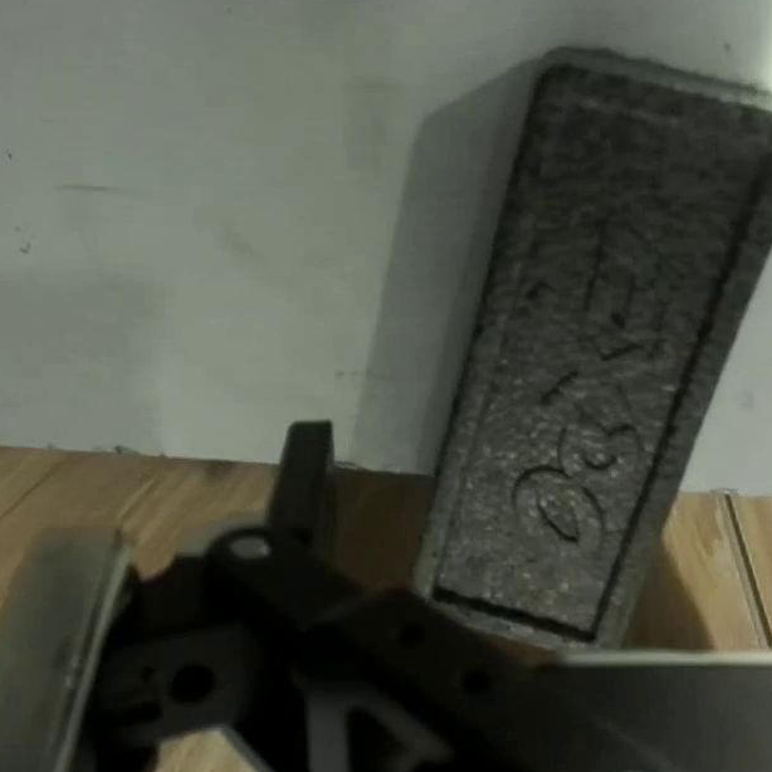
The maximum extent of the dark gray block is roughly 12.4cm.
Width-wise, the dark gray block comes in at 4.9cm.
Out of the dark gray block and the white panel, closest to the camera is the dark gray block.
